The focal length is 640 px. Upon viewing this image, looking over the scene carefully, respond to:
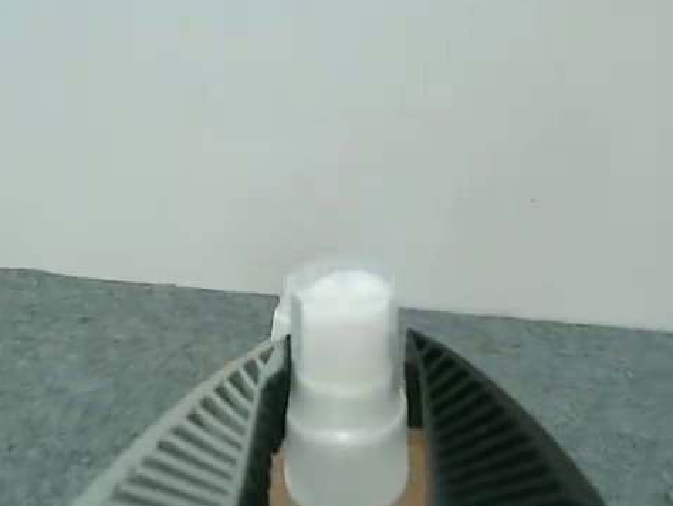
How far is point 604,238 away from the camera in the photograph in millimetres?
571

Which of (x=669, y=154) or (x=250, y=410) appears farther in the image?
(x=669, y=154)

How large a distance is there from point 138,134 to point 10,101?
0.094m

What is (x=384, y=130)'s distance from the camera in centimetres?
51.3

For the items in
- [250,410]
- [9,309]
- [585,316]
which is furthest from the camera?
[585,316]

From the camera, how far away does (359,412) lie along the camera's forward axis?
0.122m

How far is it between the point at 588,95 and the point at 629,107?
38mm

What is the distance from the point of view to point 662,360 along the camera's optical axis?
541 millimetres

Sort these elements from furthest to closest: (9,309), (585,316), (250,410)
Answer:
(585,316) > (9,309) > (250,410)

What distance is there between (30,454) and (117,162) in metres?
0.245

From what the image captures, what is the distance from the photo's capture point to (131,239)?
1.877ft

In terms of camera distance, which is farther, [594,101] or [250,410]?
[594,101]

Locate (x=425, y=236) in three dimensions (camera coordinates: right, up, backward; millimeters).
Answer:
(80, 15, -573)

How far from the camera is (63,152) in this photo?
1.753ft

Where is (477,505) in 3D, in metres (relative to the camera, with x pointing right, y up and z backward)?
(0.018, -0.033, -0.083)

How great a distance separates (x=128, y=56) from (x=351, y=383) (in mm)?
434

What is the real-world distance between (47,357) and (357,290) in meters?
0.383

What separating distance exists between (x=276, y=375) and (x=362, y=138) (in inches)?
16.44

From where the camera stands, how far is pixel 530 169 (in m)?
0.532

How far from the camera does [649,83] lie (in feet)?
1.620

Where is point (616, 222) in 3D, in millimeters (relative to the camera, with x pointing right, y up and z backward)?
(253, 28, -563)

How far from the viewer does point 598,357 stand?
528 millimetres

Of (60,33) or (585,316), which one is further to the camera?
(585,316)
